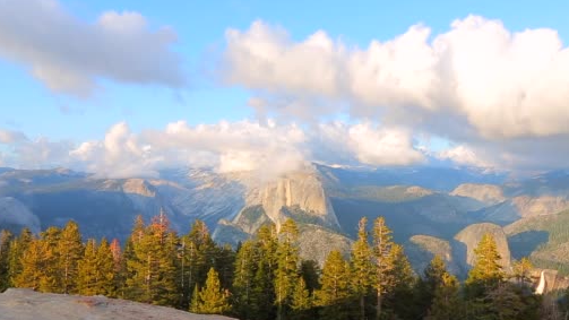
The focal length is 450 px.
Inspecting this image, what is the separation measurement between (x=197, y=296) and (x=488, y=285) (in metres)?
36.9

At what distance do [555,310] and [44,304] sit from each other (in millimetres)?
62787

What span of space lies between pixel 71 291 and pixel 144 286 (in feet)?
48.2

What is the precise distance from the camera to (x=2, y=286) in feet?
246

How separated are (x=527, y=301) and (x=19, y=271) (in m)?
75.6

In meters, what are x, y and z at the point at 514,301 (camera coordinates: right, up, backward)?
(26.09, -16.11, -50.10)

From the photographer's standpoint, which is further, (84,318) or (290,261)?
(290,261)

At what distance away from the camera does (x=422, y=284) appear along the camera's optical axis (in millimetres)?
71649

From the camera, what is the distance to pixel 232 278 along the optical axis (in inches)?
3013

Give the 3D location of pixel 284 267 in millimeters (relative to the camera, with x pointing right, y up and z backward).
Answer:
(24, -14916, -62424)

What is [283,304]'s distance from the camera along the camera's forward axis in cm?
6085

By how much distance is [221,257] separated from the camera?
79.0m

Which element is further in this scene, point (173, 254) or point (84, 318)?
point (173, 254)

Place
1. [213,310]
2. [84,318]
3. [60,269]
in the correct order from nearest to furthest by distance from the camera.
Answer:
[84,318] < [213,310] < [60,269]

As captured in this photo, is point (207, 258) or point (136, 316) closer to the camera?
point (136, 316)

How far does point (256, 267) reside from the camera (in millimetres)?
66989

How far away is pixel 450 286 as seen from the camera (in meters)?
56.4

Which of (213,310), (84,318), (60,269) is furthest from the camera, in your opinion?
(60,269)

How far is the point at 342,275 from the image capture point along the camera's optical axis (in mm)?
57007

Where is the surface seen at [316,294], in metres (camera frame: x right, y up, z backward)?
(4.09, -17.36, -57.79)

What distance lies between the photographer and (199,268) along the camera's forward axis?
7406cm

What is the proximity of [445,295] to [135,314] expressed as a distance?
3783 cm

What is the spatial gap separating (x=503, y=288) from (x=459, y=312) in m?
6.26
